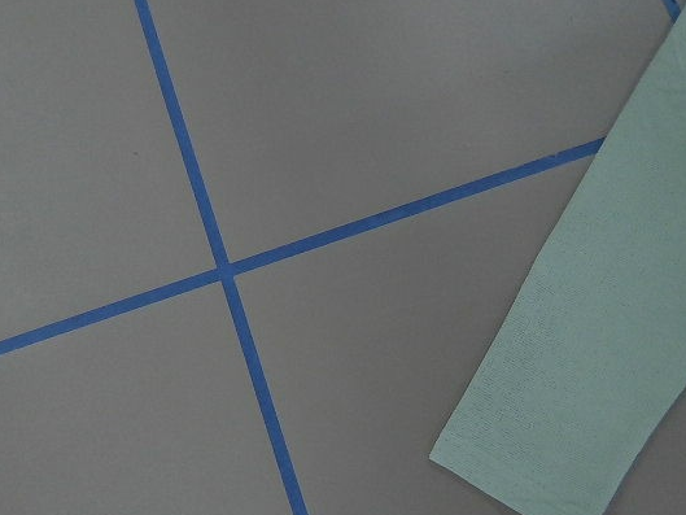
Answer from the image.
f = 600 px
How far from the camera would you say the spot at pixel (71, 69) is? 48.5 cm
What's the distance to the spot at pixel (271, 184) from the camera position? 46.7 cm
What depth does the camera see the spot at pixel (272, 371) at? 44.3 cm
What depth does the camera see the spot at pixel (450, 297) at? 45.0 cm
